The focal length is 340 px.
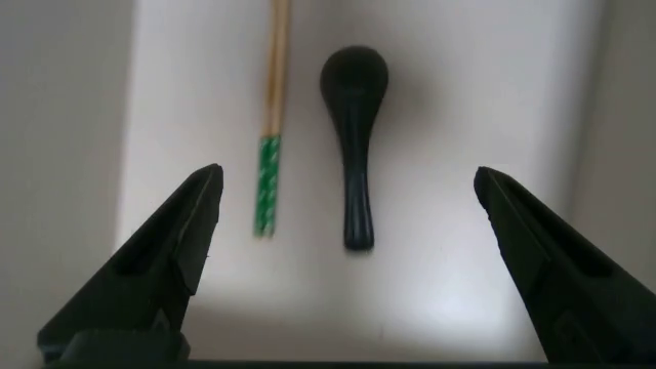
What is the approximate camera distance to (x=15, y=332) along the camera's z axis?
0.198 m

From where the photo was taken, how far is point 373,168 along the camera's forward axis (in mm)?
228

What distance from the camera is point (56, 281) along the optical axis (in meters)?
0.213
